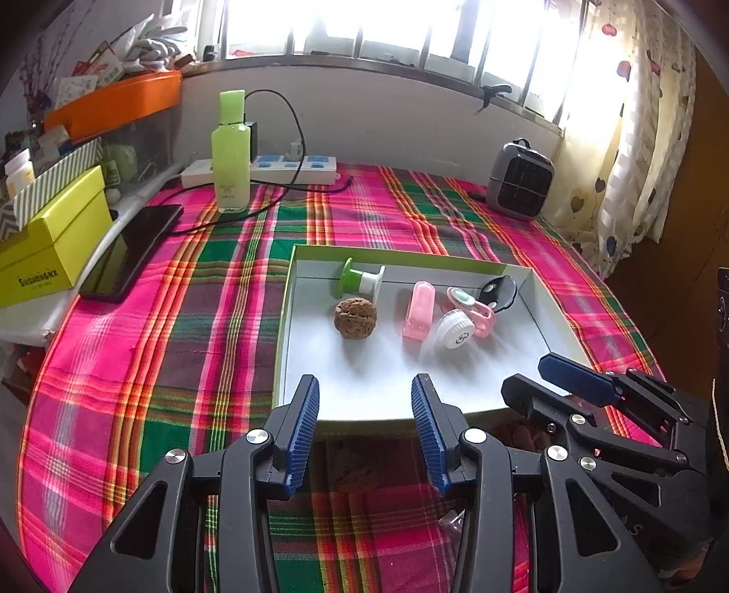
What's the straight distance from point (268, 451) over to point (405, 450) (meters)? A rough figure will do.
0.11 meters
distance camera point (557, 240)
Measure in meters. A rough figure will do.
0.44 meters
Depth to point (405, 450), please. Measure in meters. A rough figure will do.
0.15 meters
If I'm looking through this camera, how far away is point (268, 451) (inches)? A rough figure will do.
3 inches
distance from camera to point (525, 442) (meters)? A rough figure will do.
0.15 meters
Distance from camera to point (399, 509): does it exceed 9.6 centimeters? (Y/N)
Y
